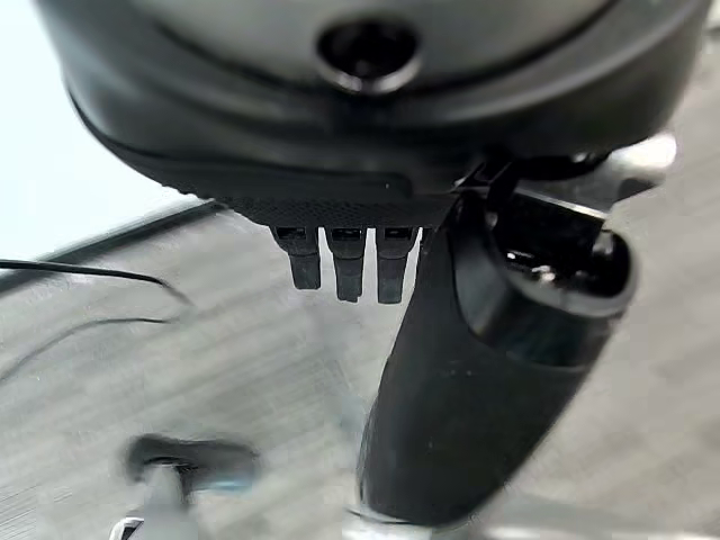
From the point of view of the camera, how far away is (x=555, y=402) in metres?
0.06

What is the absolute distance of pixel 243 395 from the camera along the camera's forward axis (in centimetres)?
55.1

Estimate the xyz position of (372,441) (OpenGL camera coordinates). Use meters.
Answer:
(-0.001, -0.045, -0.097)

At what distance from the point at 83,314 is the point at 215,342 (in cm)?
23.0

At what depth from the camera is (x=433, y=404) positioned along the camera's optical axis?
76 millimetres

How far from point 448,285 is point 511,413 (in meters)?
0.03

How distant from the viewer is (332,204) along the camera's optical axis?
0.08 metres

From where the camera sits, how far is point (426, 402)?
77 mm

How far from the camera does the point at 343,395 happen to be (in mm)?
551

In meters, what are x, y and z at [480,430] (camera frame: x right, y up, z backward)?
(0.023, -0.032, -0.074)

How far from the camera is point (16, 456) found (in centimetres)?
52.3

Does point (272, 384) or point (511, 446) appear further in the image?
point (272, 384)

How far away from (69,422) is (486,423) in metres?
0.72

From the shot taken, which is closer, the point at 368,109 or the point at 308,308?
the point at 368,109

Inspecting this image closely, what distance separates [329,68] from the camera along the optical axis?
47 mm

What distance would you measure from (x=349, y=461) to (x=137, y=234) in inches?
20.66

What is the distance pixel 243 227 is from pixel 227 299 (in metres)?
0.13

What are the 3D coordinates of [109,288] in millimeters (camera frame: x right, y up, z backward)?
(-455, -9, -584)

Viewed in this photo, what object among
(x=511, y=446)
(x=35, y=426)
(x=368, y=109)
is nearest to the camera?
(x=368, y=109)

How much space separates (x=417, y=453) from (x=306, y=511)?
53.7 centimetres

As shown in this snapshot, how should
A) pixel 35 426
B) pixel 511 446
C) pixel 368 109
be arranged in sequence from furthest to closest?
pixel 35 426 > pixel 511 446 > pixel 368 109

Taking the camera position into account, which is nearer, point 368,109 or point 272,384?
point 368,109

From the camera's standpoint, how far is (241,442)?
536 mm
